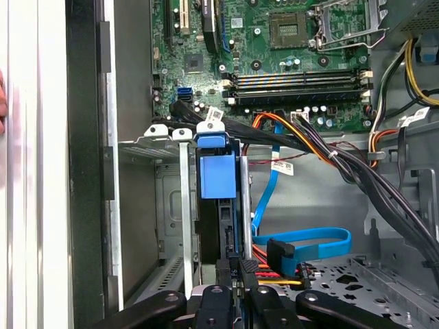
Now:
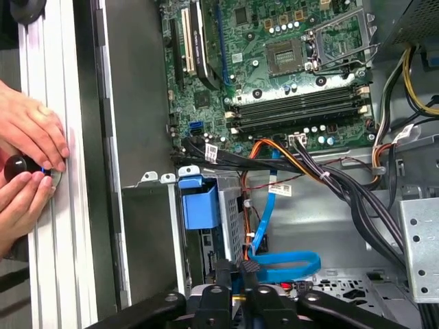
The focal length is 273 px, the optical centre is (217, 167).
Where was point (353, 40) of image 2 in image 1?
[357, 23]
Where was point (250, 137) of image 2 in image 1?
[246, 110]
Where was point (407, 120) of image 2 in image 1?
[399, 111]
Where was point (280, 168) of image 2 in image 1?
[287, 143]
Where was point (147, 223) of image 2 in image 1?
[128, 196]
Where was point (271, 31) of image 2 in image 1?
[276, 0]
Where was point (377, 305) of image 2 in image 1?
[375, 289]
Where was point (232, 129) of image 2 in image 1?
[229, 99]
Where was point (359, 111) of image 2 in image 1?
[362, 94]
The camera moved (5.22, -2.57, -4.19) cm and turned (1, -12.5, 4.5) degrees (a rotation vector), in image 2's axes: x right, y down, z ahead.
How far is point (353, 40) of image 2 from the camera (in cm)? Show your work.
Match in image 1: (357, 23)
Lens distortion: small
Without the rotation = (357, 23) rotated by (-1, 12.5, -4.5) degrees = (427, -6)
Disparity in x = 427 - 353 = 74 px
Pixels from centre = 427 - 217 = 210 px
Depth = (focal length * move right - pixels from centre * move ahead) / disparity = (273 * 5.22 - 210 * (-4.19)) / 74 = (1425.06 - (-879.9)) / 74 = 2304.96 / 74 = 31.1 cm
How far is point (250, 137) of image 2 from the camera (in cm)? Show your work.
Match in image 1: (246, 110)
Lens distortion: small
Without the rotation = (246, 110) rotated by (-1, 12.5, -4.5) degrees = (304, 108)
Disparity in x = 304 - 250 = 54 px
Pixels from centre = 304 - 217 = 87 px
Depth = (focal length * move right - pixels from centre * move ahead) / disparity = (273 * 5.22 - 87 * (-4.19)) / 54 = (1425.06 - (-364.53)) / 54 = 1789.59 / 54 = 33.1 cm
